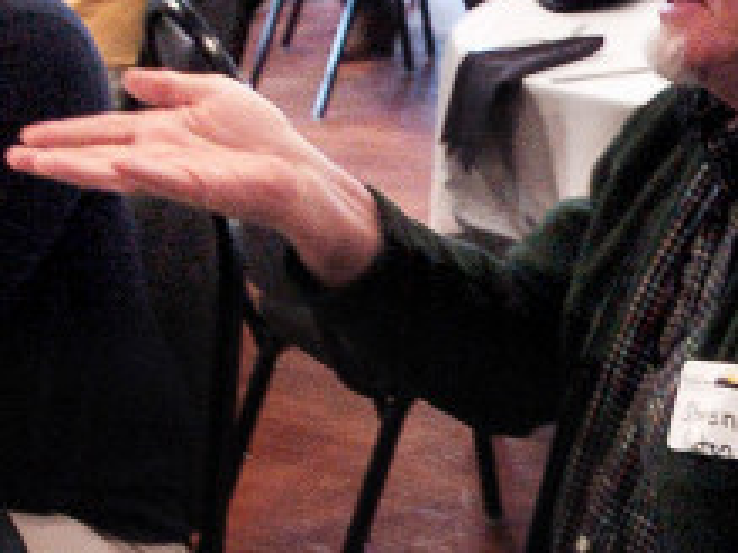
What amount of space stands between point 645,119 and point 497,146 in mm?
1376

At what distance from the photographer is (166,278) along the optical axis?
7.09ft

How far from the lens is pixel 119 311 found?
6.61 feet

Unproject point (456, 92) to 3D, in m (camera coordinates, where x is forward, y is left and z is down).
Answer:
(3.20, -0.13, -0.27)

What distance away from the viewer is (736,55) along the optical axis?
1560 mm

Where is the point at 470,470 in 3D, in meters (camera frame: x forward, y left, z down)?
(3.82, -0.18, 0.34)

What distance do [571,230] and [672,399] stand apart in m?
0.38

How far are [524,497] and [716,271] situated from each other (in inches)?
83.5

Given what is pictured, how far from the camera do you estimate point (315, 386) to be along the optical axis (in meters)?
4.23

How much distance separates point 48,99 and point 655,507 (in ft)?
2.49

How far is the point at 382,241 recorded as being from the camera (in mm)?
1781

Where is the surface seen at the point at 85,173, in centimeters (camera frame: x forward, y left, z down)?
(158, 21, -8)

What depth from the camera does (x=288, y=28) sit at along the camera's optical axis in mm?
7411

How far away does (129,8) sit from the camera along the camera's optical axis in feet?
14.0

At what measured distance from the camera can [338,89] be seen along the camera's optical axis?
21.9 ft

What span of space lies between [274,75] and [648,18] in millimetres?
3575

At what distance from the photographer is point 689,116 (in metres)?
1.72
